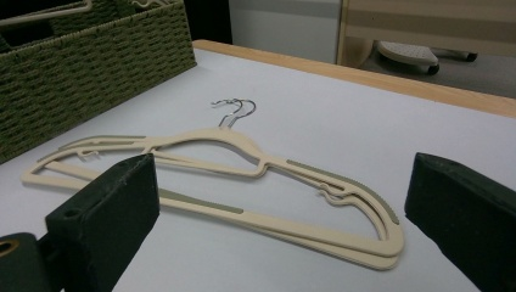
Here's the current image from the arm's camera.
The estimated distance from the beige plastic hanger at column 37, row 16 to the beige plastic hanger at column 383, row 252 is 68.8 cm.
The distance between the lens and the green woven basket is 35.7 cm.
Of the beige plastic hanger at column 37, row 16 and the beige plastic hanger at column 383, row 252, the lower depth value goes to the beige plastic hanger at column 383, row 252.
